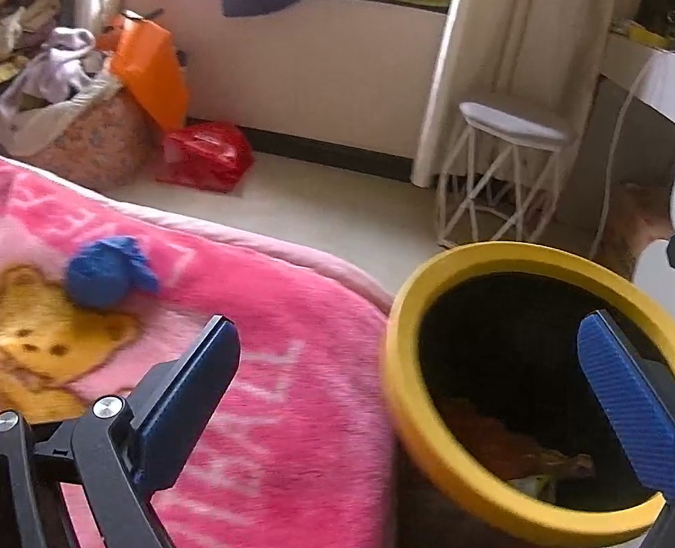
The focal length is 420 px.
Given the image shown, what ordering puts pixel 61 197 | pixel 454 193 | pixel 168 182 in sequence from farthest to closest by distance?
pixel 168 182 > pixel 454 193 > pixel 61 197

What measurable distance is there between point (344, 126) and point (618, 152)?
985 mm

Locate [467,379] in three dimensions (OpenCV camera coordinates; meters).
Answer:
(0.132, 0.114, 0.416)

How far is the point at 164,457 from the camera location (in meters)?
0.077

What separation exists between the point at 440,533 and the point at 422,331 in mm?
155

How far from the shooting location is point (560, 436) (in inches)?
14.97

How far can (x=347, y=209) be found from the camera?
135.5 centimetres

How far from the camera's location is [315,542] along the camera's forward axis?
18.6 cm

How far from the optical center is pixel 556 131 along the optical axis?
913mm

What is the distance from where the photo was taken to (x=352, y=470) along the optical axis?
8.87 inches

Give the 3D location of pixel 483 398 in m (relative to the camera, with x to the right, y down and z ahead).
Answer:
(0.154, 0.142, 0.427)

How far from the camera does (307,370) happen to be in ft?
0.892

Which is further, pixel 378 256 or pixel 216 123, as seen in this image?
pixel 216 123

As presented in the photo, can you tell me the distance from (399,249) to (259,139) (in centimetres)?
74.8

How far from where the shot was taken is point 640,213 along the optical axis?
2.923ft

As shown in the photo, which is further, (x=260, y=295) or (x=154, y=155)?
(x=154, y=155)

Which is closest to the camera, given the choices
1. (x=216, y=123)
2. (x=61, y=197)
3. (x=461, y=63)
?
(x=61, y=197)

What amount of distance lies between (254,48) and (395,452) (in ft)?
4.783

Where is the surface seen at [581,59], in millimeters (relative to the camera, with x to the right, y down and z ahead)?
(739, -646, 994)

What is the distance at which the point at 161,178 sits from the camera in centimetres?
136.5

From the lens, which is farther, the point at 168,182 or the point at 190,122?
the point at 190,122

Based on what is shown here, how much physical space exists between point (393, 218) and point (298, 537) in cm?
120.7

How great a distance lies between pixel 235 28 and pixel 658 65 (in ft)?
4.456
